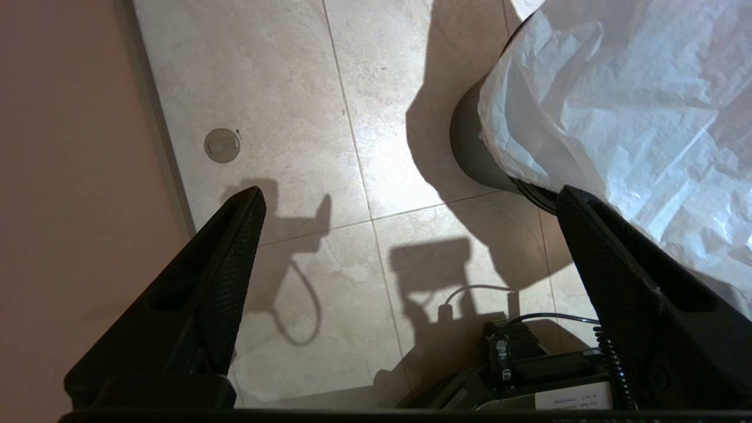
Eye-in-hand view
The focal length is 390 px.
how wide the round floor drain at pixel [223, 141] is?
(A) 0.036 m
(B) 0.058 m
B
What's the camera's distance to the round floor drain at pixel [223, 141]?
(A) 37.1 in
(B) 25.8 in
B
